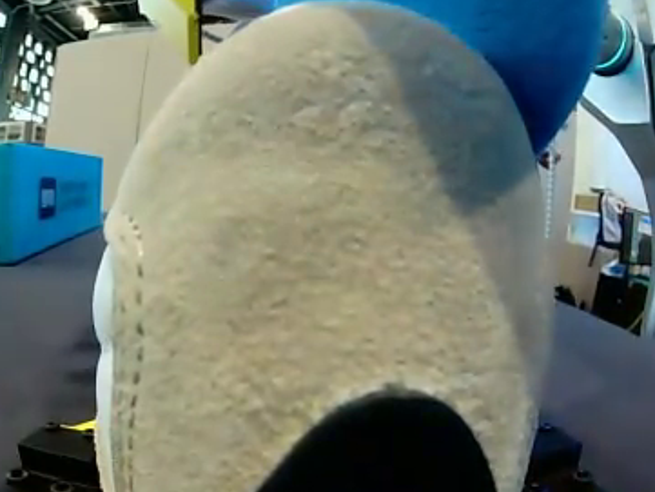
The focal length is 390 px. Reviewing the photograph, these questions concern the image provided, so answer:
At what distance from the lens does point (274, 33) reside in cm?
4.7

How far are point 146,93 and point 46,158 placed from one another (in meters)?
2.10

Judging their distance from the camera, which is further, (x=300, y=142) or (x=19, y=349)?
(x=19, y=349)

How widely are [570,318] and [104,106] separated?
2674 millimetres

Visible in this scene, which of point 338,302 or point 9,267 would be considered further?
point 9,267

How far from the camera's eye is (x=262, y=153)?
0.04m

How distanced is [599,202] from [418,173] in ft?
10.44

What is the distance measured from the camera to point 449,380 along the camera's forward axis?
43 millimetres

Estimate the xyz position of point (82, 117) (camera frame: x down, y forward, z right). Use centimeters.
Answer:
(-89.6, 210.7, -163.5)

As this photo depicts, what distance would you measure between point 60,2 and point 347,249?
6.55m

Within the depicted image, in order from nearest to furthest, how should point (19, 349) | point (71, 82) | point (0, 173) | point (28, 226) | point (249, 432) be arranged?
1. point (249, 432)
2. point (19, 349)
3. point (0, 173)
4. point (28, 226)
5. point (71, 82)

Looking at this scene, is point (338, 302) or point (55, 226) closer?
point (338, 302)

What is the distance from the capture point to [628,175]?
218.9 cm

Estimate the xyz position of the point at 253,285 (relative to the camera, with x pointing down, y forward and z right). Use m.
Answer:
(0.004, 0.042, -0.008)

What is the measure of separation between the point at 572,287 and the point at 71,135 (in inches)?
149.90

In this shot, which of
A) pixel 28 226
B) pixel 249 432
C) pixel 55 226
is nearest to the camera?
pixel 249 432

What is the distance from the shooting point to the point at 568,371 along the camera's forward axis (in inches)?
8.57

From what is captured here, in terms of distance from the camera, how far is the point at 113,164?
7.198 feet

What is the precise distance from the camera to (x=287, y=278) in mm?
42

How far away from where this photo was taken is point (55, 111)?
206.6cm

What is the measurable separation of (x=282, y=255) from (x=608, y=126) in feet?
2.41

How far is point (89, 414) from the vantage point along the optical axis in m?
0.13

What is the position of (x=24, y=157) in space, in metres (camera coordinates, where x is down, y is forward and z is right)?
(-0.109, 0.335, -0.349)
